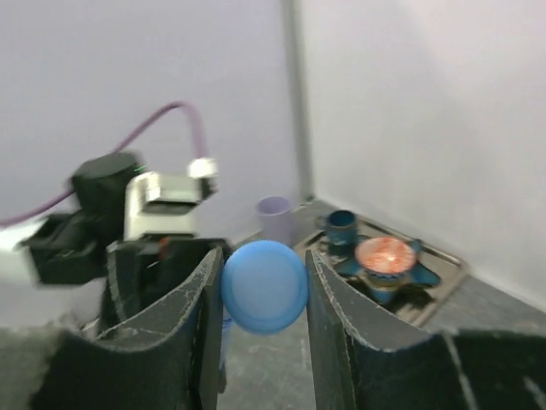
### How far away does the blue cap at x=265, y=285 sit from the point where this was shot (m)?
~0.135 metres.

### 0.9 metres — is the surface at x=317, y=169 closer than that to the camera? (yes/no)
No.

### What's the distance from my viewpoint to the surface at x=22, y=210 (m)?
~0.721 metres.

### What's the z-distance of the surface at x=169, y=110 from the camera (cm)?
~82.1 centimetres.

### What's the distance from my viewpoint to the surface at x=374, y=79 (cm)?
~83.7 centimetres.

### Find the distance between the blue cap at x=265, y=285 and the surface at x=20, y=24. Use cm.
~71.9 centimetres.

